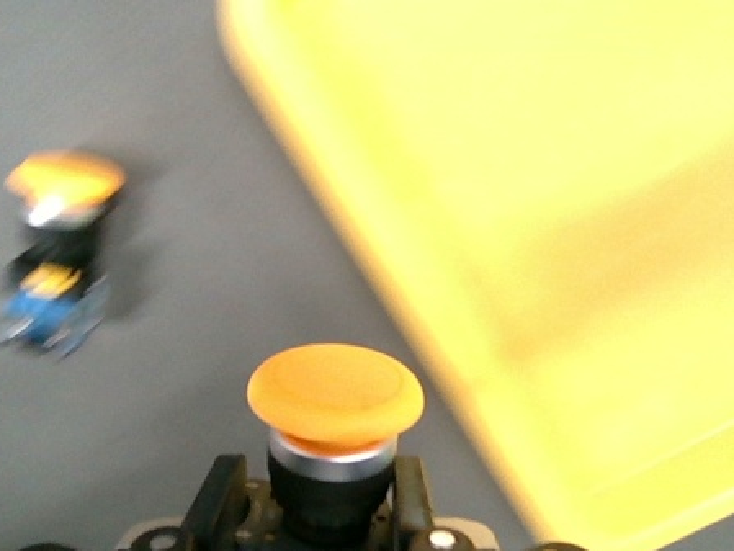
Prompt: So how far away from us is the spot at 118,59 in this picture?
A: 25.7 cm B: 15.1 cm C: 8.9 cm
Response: A

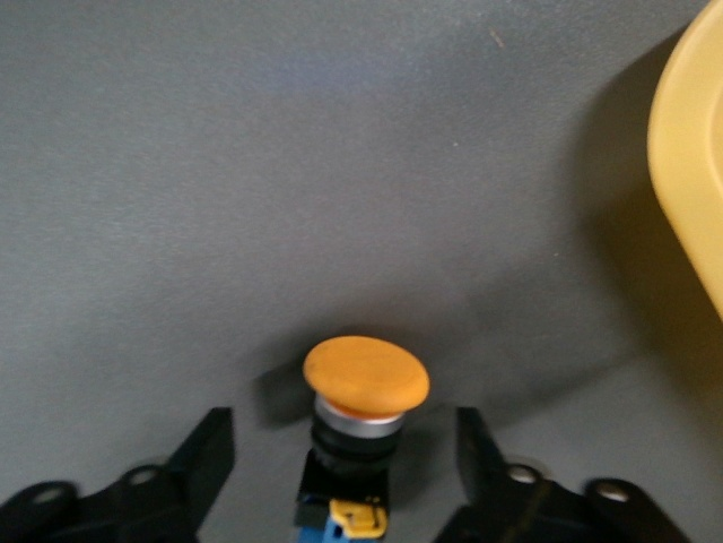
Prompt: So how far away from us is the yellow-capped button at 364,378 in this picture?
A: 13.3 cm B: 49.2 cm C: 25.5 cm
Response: A

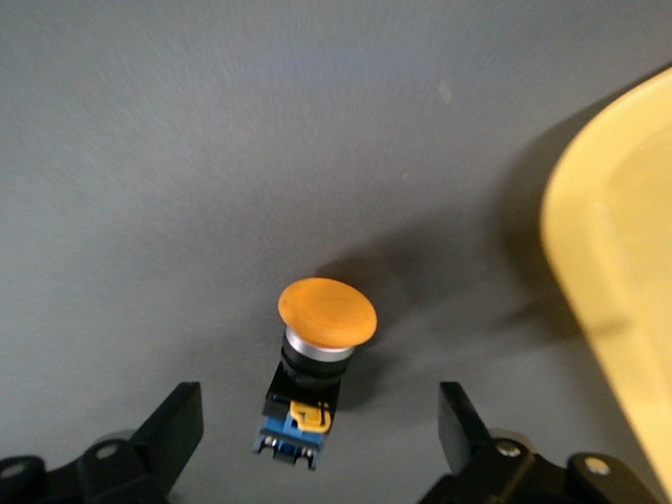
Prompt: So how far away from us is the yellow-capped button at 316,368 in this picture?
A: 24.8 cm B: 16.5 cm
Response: B

